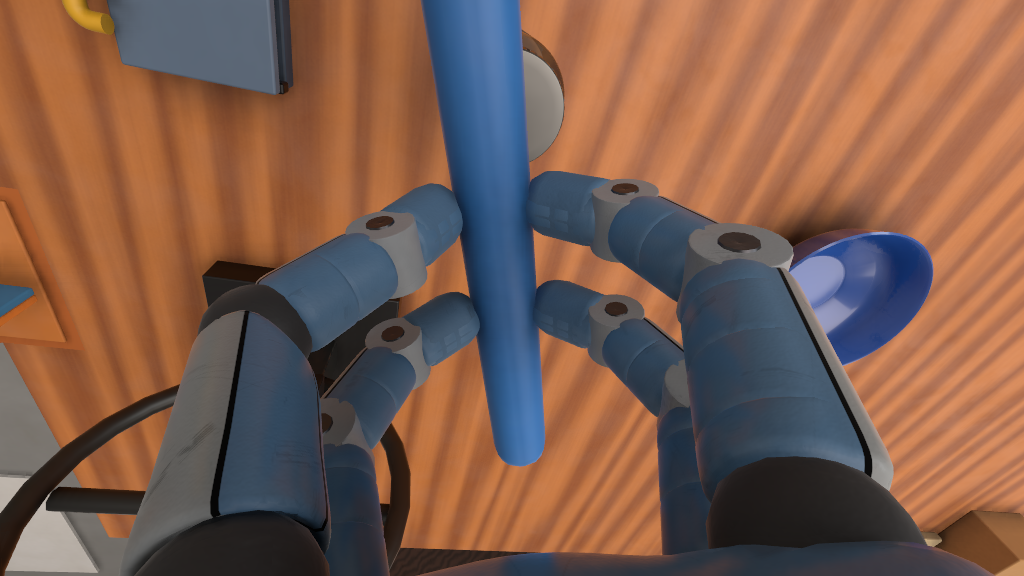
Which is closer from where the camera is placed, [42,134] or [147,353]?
[42,134]

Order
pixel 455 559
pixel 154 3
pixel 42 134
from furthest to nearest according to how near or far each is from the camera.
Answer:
pixel 455 559 > pixel 42 134 > pixel 154 3

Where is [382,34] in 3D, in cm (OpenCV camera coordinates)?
(-9.9, -19.3, 33.1)

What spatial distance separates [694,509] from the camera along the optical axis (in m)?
0.077

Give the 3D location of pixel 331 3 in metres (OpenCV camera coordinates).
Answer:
(-0.132, -0.209, 0.318)

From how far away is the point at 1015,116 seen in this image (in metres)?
0.401

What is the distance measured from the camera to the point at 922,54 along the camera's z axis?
36.6 centimetres

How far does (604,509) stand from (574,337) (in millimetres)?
712

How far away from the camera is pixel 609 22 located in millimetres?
337

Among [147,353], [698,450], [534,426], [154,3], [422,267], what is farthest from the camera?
[147,353]

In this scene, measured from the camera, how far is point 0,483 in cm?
174.6

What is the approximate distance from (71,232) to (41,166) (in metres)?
0.062

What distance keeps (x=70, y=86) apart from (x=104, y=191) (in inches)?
3.40

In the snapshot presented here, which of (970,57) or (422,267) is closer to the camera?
(422,267)

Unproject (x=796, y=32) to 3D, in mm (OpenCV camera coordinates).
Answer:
(229, -206, 350)

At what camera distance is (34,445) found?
166.4 cm

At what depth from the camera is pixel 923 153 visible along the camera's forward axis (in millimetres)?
415

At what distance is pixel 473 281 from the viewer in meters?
0.131

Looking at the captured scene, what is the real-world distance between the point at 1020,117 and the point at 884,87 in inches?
5.86

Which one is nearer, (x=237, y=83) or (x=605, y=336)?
(x=605, y=336)

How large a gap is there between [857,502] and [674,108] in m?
0.395

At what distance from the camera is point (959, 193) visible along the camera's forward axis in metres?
0.442

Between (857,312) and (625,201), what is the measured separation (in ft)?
1.778
